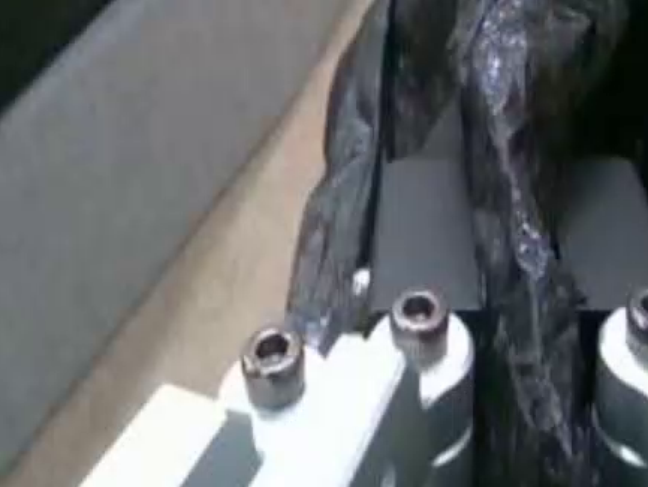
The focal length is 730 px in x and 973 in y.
**Estimate how far from the lens pixel (117, 292) is.
A) 1.46 metres
B) 0.98 metres
C) 0.65 metres
D) 2.19 metres**
C

**From where this photo was taken, how far away is pixel (543, 457)?
A) 0.26 metres
B) 0.44 metres
C) 0.09 metres
D) 0.16 metres**
C

**Which is nearer to the camera, would you say: pixel (603, 206) or pixel (56, 11)?
A) pixel (56, 11)
B) pixel (603, 206)**
B

**Is it pixel (294, 174) or pixel (515, 11) that's farther from the camera?
A) pixel (294, 174)
B) pixel (515, 11)**
A

**What distance separates pixel (129, 153) from the camera?
A) 0.95 metres
B) 1.42 metres
C) 0.64 metres**
C

